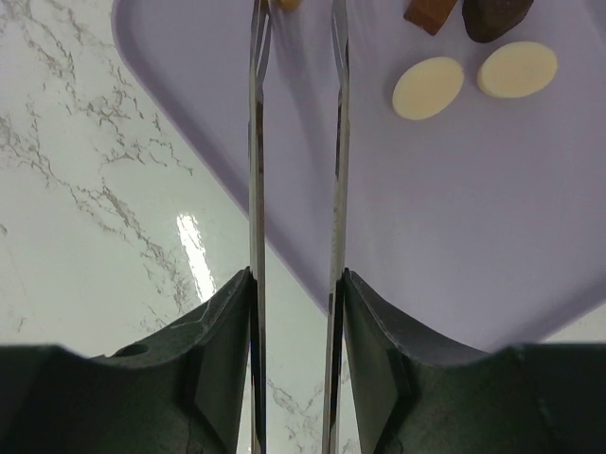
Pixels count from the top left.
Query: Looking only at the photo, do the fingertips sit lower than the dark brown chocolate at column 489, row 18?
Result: Yes.
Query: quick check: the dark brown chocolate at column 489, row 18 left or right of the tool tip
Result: Horizontally, the dark brown chocolate at column 489, row 18 is offset from the gripper to the right.
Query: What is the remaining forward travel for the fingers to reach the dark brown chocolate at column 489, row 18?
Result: The dark brown chocolate at column 489, row 18 lies ahead of the gripper tips, along the gripper axis, by 0.120 m.
